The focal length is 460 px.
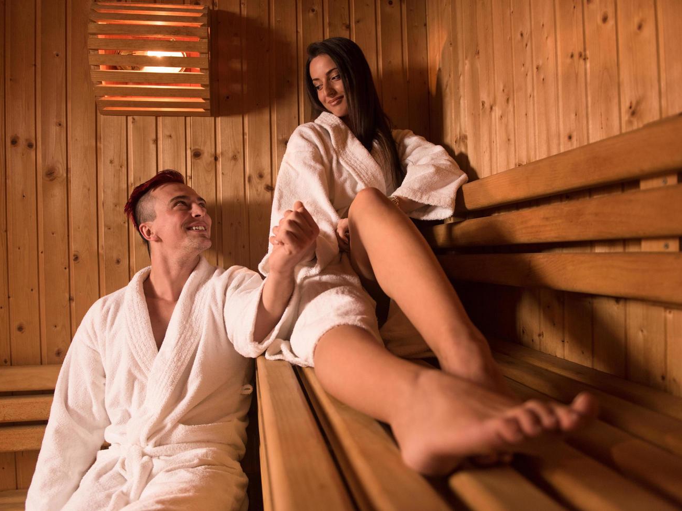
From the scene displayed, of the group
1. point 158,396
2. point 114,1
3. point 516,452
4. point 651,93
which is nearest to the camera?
point 516,452

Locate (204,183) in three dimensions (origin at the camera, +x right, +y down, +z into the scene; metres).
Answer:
(-0.54, -0.29, 1.83)

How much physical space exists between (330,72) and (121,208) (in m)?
0.96

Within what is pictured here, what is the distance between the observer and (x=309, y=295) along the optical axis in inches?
44.2

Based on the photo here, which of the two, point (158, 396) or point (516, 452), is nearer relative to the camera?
point (516, 452)

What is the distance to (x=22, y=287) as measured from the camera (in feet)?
5.79

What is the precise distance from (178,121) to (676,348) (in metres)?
1.73

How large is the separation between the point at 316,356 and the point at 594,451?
477 mm

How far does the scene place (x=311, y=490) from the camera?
0.53 meters

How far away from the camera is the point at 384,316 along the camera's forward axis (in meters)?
1.35

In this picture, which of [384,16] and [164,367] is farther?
[384,16]

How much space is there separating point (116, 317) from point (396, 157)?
3.50 feet

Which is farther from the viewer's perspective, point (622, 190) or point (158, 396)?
point (158, 396)

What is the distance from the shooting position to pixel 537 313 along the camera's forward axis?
4.08 feet

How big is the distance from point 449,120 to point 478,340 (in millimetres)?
1228

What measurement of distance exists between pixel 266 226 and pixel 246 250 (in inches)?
4.9

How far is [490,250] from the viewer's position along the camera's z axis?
1.45m

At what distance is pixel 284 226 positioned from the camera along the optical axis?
1.07 m

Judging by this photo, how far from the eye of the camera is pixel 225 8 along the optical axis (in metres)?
1.84

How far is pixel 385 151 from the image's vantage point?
161 centimetres

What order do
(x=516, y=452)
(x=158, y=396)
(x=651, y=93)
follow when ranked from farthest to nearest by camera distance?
(x=158, y=396), (x=651, y=93), (x=516, y=452)

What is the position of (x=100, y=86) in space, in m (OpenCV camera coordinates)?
(-0.88, -0.62, 1.69)

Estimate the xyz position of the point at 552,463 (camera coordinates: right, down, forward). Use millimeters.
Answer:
(260, 256, 577)
